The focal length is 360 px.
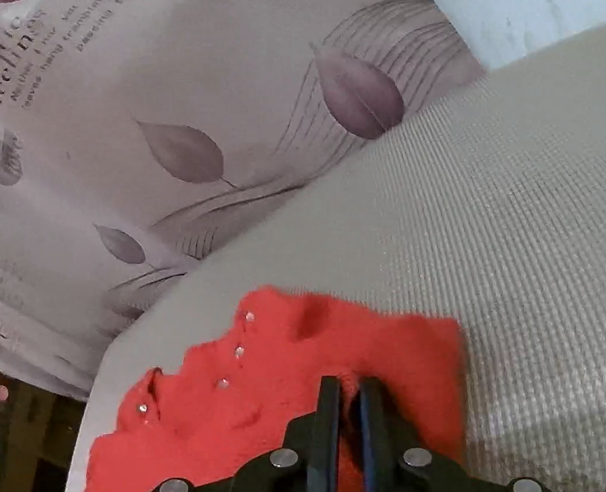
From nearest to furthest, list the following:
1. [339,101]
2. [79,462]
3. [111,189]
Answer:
[339,101] → [111,189] → [79,462]

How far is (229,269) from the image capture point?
348 mm

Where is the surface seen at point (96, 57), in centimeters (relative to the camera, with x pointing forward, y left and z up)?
(22.8, 17.1, 15.7)

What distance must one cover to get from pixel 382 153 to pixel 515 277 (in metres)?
0.164

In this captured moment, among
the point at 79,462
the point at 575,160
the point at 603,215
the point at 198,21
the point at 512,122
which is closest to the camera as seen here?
the point at 603,215

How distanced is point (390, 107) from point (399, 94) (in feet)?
0.046

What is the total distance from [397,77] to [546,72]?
0.372ft

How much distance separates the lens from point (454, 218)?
17.0cm

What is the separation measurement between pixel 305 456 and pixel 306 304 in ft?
0.373

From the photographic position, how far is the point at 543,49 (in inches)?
7.62

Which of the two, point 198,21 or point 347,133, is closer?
point 198,21

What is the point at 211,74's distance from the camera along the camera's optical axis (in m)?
0.256

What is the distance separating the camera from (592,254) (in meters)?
0.103

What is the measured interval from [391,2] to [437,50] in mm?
50

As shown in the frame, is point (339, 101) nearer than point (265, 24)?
No

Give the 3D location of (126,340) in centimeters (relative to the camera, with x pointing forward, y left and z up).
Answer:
(56.2, 31.5, -15.3)

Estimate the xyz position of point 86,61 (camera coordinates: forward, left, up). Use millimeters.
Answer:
(227, 180, 156)

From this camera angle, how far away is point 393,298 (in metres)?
0.170

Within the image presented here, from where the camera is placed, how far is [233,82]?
0.262 metres

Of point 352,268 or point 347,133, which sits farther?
point 347,133

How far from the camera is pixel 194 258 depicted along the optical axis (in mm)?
435

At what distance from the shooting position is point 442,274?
0.512 feet

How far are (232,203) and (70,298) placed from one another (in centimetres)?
43.7
